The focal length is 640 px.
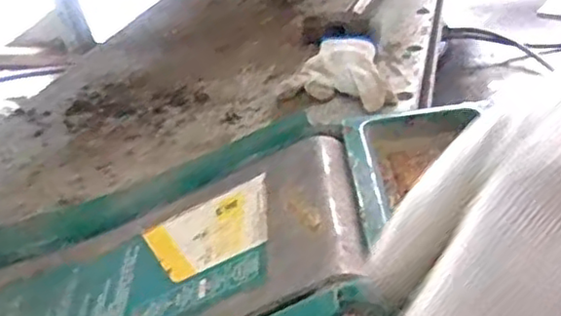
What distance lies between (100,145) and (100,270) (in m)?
0.347

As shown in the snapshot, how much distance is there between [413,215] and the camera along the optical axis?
192 mm

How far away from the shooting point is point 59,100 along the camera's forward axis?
0.868 m

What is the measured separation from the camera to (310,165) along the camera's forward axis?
15.25 inches

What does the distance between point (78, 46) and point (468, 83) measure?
1372 millimetres

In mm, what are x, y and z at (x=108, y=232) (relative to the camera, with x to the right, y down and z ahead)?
(-109, 49, 447)

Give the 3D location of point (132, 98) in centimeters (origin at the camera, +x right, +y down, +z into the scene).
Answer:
(-17.6, -7.3, 83.7)

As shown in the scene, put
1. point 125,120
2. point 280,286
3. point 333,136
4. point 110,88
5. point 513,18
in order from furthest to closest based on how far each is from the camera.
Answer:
point 513,18 > point 110,88 > point 125,120 > point 333,136 > point 280,286

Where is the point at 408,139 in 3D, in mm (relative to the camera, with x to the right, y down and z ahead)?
(85, -12, 411)

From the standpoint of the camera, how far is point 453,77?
212.7 cm

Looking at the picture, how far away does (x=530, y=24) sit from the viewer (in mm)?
2240

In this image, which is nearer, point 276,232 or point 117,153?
point 276,232

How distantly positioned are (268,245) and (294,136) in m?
0.102

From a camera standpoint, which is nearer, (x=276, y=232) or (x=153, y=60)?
(x=276, y=232)

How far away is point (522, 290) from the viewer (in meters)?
0.162

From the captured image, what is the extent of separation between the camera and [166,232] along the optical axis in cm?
41.4

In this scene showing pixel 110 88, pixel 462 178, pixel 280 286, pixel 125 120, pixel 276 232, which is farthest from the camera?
pixel 110 88

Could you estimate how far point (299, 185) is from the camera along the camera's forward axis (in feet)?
1.225

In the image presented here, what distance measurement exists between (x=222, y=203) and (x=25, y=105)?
53.4 cm

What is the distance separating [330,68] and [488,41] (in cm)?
139.1

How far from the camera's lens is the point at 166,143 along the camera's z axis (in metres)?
0.721

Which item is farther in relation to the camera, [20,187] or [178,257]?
[20,187]

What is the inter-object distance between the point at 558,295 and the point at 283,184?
238 mm
